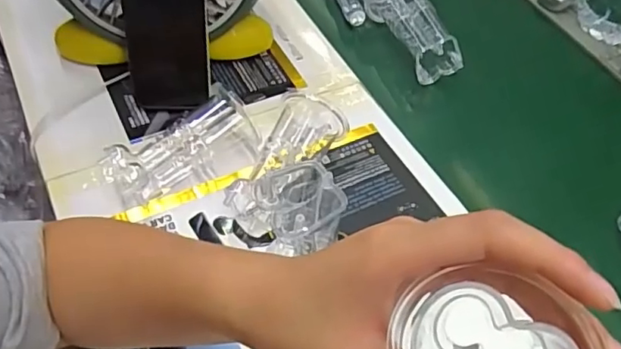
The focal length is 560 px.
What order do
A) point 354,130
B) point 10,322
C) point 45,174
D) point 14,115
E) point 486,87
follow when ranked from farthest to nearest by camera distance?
point 14,115 > point 486,87 > point 354,130 > point 45,174 > point 10,322

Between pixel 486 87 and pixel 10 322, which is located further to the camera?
pixel 486 87

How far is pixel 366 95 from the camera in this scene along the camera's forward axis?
600 mm

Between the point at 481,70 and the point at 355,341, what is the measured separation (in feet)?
1.720

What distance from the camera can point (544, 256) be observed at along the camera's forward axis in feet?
0.575

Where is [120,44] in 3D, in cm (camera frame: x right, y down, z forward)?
(-20.0, -13.7, 58.8)

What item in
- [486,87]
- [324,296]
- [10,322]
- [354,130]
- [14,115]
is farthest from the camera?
[14,115]

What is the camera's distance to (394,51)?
0.681 metres

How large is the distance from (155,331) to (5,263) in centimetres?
9.8

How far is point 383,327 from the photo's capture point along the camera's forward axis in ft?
0.669

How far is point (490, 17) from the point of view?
69.6 cm

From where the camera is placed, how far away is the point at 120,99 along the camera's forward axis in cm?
58.3

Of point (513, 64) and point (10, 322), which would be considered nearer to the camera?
point (10, 322)

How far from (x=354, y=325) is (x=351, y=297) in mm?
11

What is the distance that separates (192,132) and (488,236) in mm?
368

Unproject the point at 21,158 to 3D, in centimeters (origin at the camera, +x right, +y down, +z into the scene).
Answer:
(-36.7, -2.0, 71.1)

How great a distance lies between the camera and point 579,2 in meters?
0.749

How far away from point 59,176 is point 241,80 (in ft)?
0.703

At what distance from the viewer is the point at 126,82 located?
58.8 centimetres

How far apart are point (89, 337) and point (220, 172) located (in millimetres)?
212

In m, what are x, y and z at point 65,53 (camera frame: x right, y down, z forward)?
(-0.261, -0.129, 0.596)

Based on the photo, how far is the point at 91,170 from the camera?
1.688ft

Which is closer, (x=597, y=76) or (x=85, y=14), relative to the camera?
(x=85, y=14)
